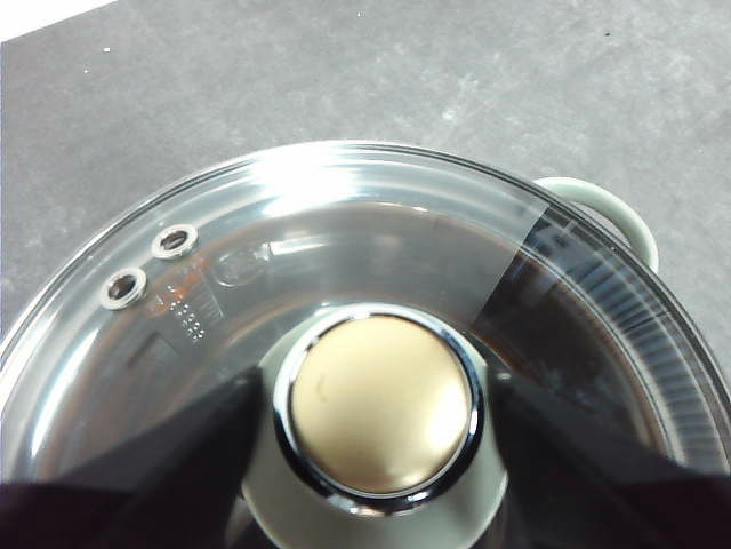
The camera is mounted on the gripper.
Prompt: Tell me how far into the scene the surface at [184, 311] sits, measured from the camera. Measure in centimeters. Reply in plain English.
Response: It's roughly 19.3 cm from the lens.

Prompt: Please tell me whether the knob at pixel [383, 400] or the surface at [306, 237] is farther from the camera. Reply in plain English.
Response: The surface at [306, 237] lies farther out.

Prompt: Tell me the distance from the viewpoint to the surface at [329, 81]. Measure in centimeters. Reply in plain English.
Response: It's about 42.5 cm away.

